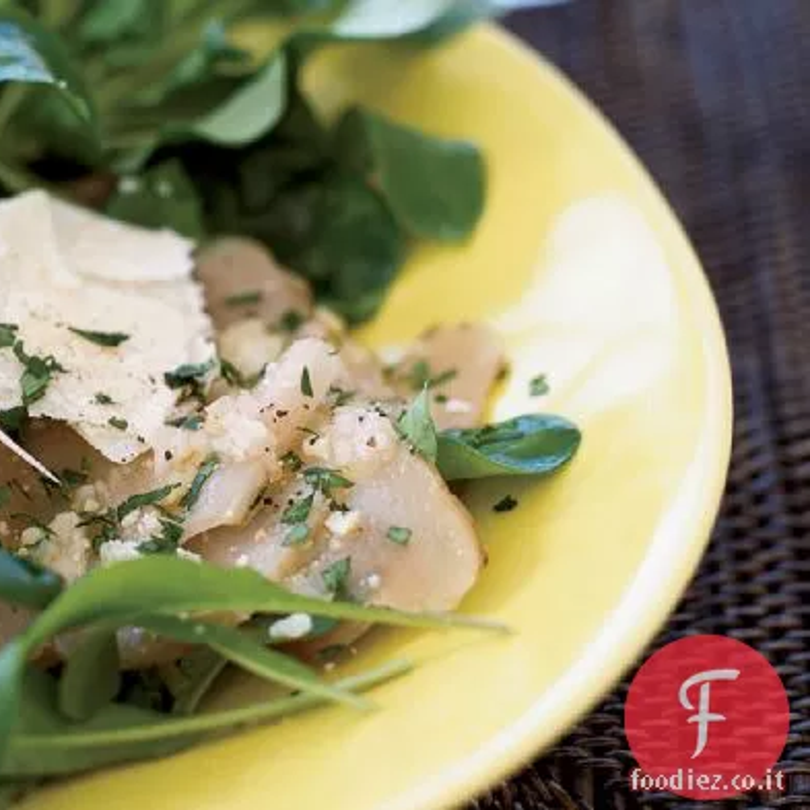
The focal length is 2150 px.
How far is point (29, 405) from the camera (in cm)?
36.9
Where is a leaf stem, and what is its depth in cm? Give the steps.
Location: (207, 722)
Endpoints: (17, 747), (409, 668)
Size in the image = sqrt((409 - 17)^2 + (747 - 668)^2) = 400 px
True size: about 6.2 cm
Depth = focal length * true size / size in the image = 2150 * 6.2 / 400 = 33.3 cm
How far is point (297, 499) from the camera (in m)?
0.353
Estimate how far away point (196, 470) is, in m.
0.359
